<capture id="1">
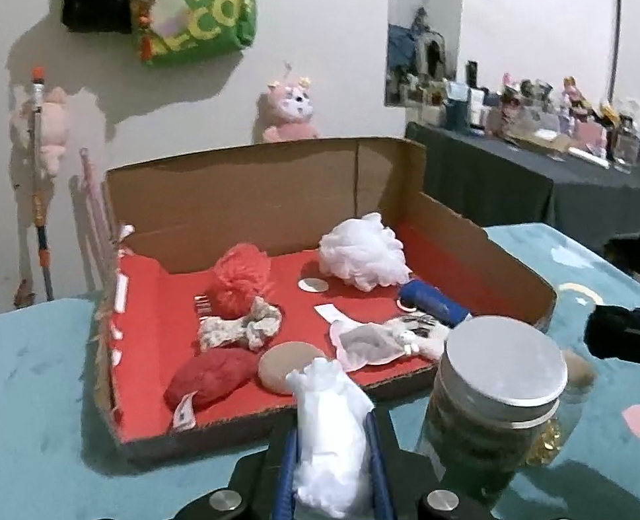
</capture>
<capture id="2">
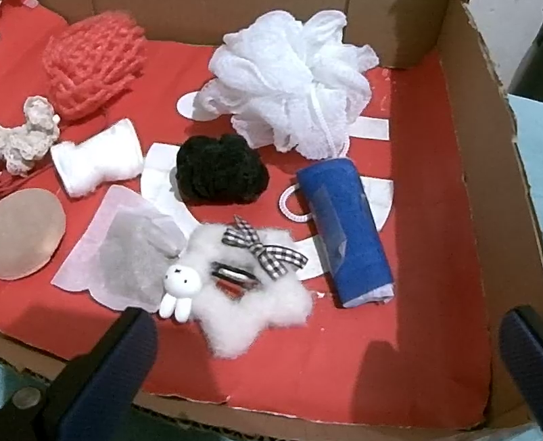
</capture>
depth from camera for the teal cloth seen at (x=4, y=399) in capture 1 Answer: 274mm
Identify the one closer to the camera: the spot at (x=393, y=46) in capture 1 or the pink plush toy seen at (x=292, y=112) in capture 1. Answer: The pink plush toy seen at (x=292, y=112) in capture 1
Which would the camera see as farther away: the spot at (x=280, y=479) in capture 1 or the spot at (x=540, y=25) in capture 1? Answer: The spot at (x=540, y=25) in capture 1
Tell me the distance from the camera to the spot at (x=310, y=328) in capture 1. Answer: 364mm
